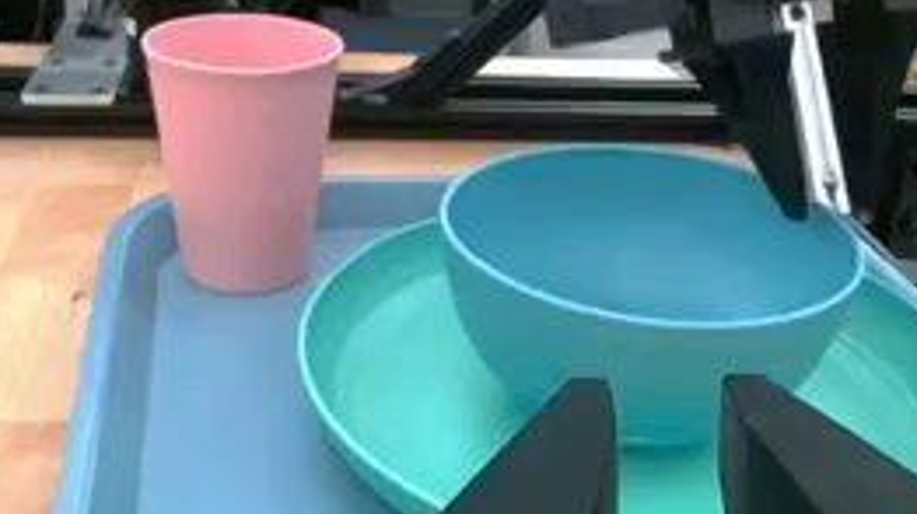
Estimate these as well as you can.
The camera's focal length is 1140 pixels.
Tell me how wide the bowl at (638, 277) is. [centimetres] about 14.6 cm
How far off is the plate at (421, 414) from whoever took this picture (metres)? about 0.419 m
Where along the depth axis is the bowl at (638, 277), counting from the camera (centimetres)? about 47.9 cm
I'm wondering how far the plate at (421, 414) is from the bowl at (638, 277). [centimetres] about 11.4 cm
